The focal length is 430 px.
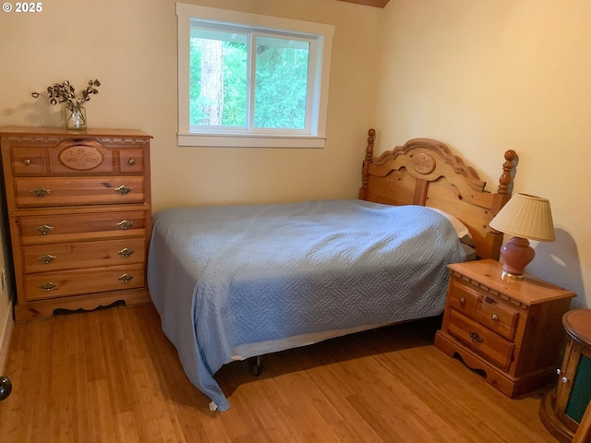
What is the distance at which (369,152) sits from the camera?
3.90 metres

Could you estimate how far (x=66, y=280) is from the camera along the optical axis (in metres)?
2.71

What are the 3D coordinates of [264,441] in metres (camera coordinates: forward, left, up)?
(1.84, 0.13, -0.93)

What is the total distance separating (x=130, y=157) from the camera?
2.74m

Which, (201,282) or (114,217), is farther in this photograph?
(114,217)

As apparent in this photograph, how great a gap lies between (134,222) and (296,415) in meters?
1.61

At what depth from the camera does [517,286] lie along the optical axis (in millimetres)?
2301

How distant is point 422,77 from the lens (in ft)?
11.0

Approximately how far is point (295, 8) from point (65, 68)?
5.70 ft

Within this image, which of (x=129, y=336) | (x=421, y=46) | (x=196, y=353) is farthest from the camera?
(x=421, y=46)

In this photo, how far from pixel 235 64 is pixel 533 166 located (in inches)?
88.7

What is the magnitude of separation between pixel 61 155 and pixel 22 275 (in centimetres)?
76

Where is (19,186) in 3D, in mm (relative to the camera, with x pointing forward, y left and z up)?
(2514, 1594, 200)

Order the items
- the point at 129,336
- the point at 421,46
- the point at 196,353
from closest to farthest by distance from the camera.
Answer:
the point at 196,353, the point at 129,336, the point at 421,46

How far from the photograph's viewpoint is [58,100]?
2818mm

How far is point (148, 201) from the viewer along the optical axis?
2.85m

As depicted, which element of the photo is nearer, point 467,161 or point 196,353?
point 196,353

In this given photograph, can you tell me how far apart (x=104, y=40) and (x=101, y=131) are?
0.63m

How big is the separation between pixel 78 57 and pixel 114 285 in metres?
1.51

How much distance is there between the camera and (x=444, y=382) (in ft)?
7.67

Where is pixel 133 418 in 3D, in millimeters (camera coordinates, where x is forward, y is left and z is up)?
(1926, 718, -874)

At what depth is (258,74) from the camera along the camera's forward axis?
3.50m
